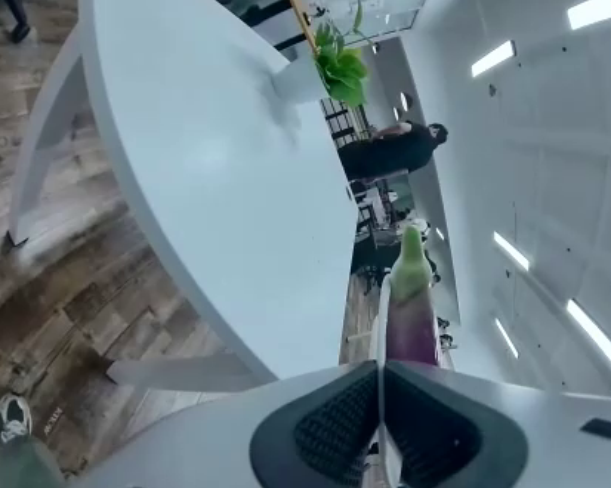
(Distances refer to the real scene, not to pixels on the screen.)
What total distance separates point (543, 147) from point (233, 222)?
4.36 meters

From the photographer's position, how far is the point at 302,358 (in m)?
0.26

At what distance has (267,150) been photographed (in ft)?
1.15

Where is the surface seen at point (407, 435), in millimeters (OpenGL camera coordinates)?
(37, -81, -68)

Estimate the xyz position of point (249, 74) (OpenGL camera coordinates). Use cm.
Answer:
(-11.1, 28.5, -34.6)

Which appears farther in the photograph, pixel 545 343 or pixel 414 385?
pixel 545 343

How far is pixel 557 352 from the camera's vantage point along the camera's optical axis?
7.411ft

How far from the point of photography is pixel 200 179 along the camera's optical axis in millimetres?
212

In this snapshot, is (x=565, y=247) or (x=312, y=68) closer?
(x=312, y=68)

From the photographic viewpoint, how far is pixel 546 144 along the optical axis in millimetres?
1982

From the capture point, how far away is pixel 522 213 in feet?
9.49

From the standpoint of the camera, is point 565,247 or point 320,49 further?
point 565,247

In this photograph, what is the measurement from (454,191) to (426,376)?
5.22 meters

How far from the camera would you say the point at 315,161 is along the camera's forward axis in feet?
1.92

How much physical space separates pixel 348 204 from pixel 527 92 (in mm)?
4023

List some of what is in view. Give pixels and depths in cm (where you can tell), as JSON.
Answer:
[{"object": "eggplant", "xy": [413, 312], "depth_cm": 11.3}, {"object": "plate", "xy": [383, 321]}]

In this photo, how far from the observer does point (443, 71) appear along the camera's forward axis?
325.2 centimetres

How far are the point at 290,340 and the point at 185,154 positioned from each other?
22.2cm
